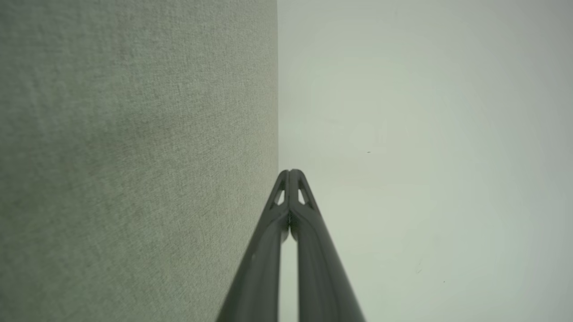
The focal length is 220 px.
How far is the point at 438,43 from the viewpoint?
37.0 centimetres
